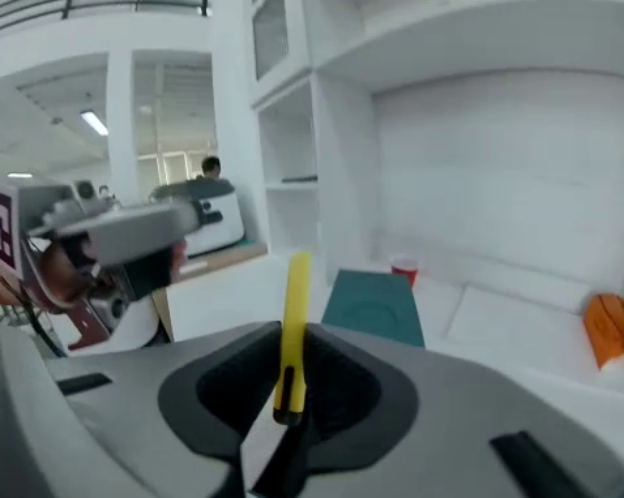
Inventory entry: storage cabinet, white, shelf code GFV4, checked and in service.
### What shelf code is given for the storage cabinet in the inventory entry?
The storage cabinet's shelf code is GFV4.

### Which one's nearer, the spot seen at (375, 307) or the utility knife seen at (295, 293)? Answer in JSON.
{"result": "utility knife"}

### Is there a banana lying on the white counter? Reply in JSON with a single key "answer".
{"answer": "no"}

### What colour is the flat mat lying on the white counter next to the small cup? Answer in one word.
Green

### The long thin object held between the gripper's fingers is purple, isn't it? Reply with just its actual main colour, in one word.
Yellow

